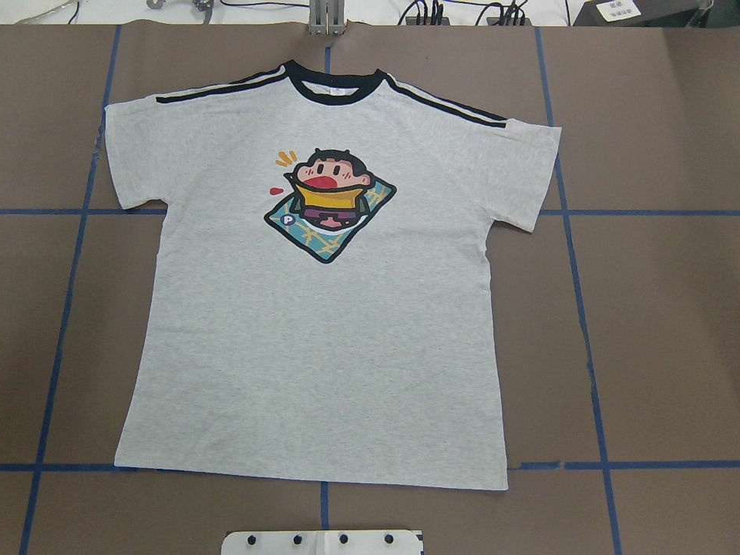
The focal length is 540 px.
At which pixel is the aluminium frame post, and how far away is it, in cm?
(327, 17), 99.3 cm
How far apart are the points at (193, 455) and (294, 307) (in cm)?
25.6
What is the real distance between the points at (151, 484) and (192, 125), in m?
0.585
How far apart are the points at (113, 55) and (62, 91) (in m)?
0.116
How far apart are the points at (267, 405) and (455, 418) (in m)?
0.273
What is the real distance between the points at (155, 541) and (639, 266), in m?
0.831
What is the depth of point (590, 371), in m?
0.814
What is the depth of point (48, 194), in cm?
90.4
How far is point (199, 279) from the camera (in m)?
0.853
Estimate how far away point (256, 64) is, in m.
1.013
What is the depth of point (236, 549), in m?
0.708
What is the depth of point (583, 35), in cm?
103.4
